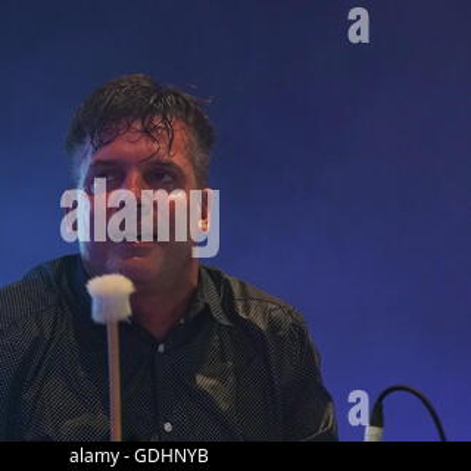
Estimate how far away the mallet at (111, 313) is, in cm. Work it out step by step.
Endpoints: (95, 276), (120, 441)
True size: about 16.8 cm
Apparent size = sqrt((120 - 95)^2 + (441 - 276)^2) = 167 px
Focal length: about 2830 px
Depth = focal length * true size / apparent size = 2830 * 16.8 / 167 = 284.7 cm
